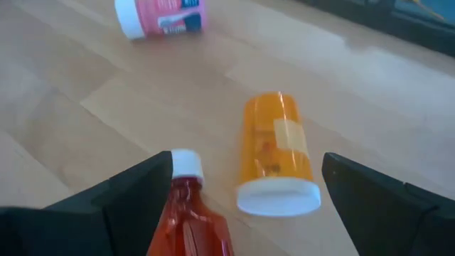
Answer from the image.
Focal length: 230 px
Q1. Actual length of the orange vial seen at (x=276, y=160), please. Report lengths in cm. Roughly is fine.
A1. Approximately 8cm.

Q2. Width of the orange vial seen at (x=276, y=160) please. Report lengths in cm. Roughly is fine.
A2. Roughly 4cm.

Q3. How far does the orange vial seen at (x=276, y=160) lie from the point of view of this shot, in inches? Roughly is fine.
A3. 5in from the camera.

